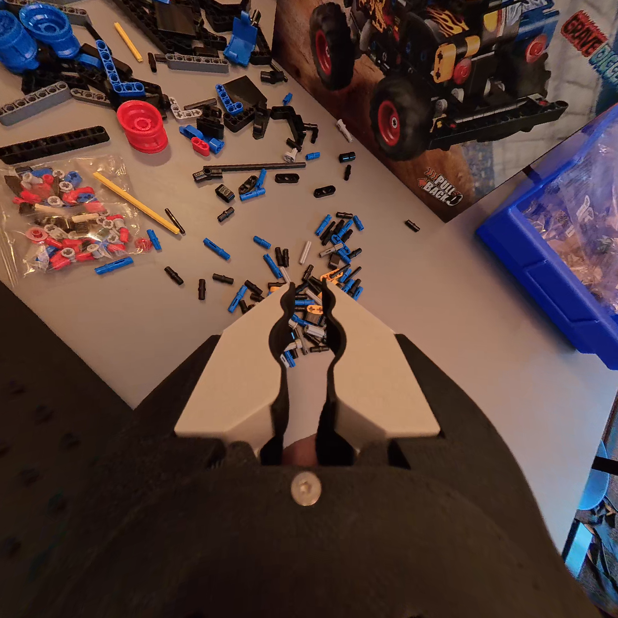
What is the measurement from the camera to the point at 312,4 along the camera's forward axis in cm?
21.9

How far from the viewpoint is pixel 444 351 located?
0.253 m

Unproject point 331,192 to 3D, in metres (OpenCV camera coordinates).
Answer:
(0.022, -0.115, 0.255)

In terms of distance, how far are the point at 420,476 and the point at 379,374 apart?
0.030 meters

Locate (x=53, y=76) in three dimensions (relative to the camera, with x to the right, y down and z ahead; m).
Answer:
(-0.203, -0.184, 0.206)

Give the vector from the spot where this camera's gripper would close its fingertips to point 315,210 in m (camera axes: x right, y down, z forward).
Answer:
(0.006, -0.081, 0.098)

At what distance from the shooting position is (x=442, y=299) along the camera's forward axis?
0.874 ft

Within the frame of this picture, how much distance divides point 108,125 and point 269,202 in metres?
0.144

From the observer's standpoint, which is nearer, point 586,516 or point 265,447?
point 265,447

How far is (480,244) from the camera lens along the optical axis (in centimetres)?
29.8

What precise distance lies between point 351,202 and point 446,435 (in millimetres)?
244

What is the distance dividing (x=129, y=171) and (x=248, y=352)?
0.718 feet

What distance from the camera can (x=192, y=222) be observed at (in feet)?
0.710

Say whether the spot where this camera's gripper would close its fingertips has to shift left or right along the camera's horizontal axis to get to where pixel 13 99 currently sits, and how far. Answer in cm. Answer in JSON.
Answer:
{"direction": "left", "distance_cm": 22.8}

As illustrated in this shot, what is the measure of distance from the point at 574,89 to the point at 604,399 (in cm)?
32.0

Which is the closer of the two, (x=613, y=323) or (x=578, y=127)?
(x=578, y=127)

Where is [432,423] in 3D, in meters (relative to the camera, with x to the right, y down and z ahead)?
(0.031, 0.029, 0.065)

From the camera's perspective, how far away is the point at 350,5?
0.670 feet

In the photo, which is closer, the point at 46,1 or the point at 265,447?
the point at 265,447

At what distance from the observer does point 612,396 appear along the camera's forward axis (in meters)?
0.298

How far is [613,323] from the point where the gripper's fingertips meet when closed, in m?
0.306

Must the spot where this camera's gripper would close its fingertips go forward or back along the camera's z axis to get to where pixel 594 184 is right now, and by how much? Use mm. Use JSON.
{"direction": "forward", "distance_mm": 102}

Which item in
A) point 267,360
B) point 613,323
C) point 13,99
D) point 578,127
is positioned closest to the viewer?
point 267,360

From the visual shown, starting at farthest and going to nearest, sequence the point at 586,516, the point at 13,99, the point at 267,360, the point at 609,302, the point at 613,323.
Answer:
the point at 586,516
the point at 609,302
the point at 613,323
the point at 13,99
the point at 267,360

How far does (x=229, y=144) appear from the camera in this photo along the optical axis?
0.242 meters

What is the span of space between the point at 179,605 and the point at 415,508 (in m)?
0.039

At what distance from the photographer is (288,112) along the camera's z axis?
10.12 inches
